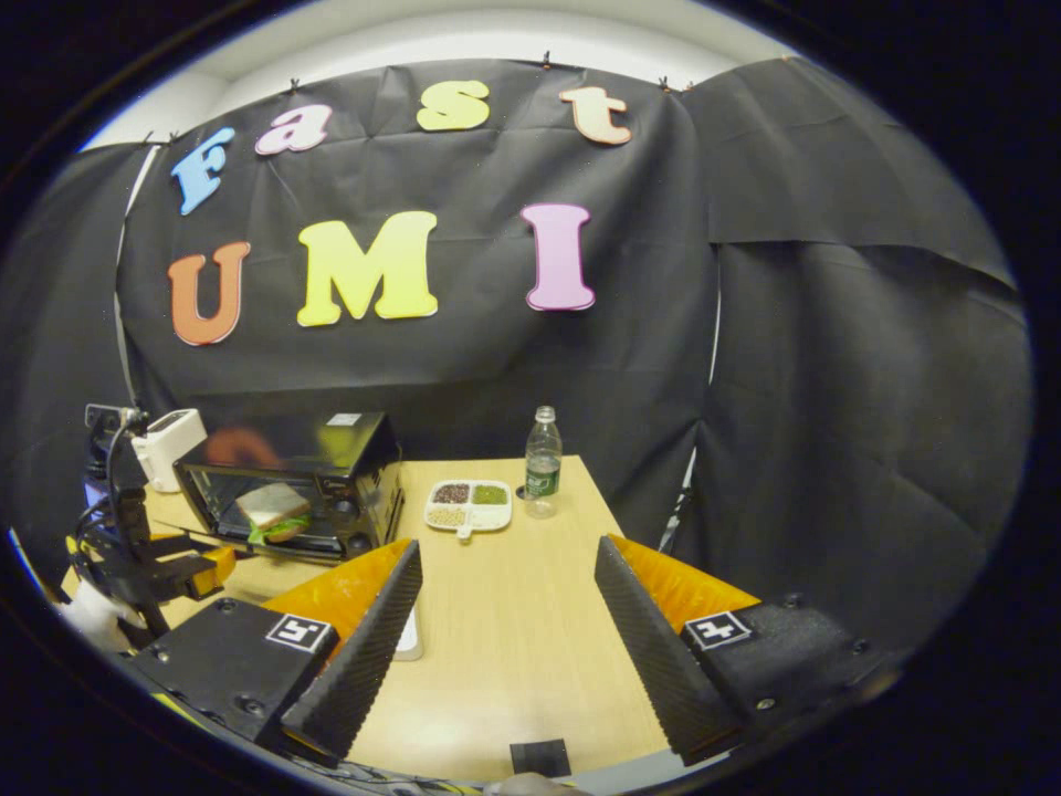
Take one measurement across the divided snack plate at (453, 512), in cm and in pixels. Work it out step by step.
True size ≈ 15.7 cm
Edge pixels: (426, 507), (511, 512)
Size in pixels = √((511 - 426)² + (512 - 507)²) = 85 px
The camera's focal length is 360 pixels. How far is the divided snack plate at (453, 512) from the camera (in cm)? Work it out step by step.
Depth = focal length × true size / size in pixels = 360 × 15.7 / 85 = 66.5 cm
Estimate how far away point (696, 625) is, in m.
0.064
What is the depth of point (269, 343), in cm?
73.2
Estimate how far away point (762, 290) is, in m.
0.563
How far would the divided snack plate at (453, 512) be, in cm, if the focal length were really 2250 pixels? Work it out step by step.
Depth = focal length × true size / size in pixels = 2250 × 15.7 / 85 = 415.6 cm
